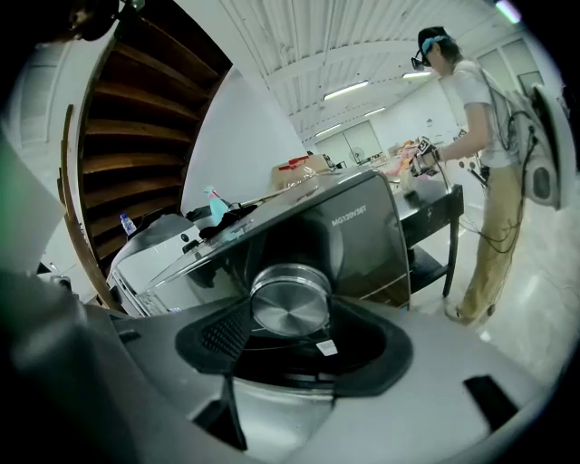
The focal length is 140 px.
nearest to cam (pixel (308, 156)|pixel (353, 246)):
pixel (353, 246)
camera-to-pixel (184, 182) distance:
1486 millimeters
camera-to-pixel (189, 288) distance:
120 millimeters
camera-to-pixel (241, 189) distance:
1540 millimeters
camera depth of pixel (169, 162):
1142 millimeters
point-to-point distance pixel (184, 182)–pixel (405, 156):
3764 millimeters
